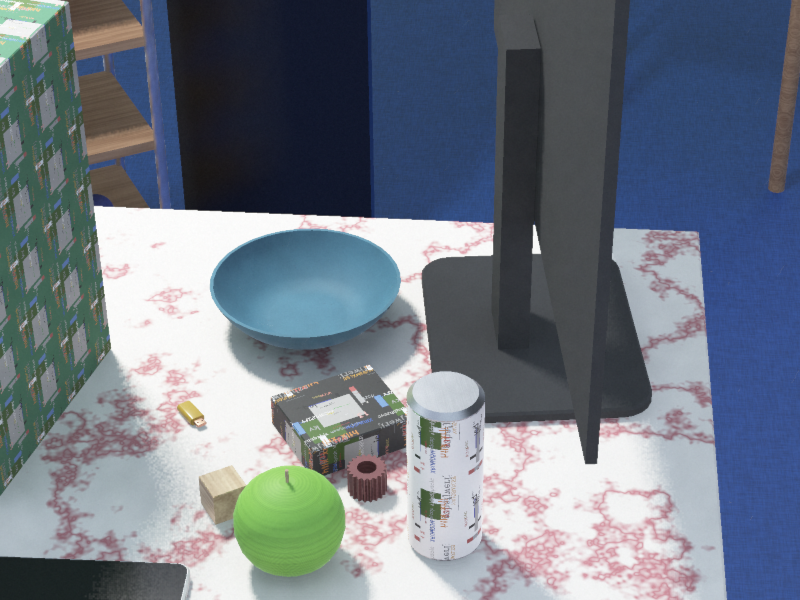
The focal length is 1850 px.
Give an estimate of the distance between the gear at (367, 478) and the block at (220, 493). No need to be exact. 0.1 m
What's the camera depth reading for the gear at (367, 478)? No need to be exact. 1.3 m
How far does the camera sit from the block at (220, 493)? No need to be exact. 1.3 m
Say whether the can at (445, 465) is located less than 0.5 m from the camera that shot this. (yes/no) no
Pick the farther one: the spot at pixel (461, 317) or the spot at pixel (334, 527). the spot at pixel (461, 317)
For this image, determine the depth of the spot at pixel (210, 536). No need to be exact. 1.3 m
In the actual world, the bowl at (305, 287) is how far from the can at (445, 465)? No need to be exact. 0.4 m
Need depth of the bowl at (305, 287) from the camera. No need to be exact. 1.6 m
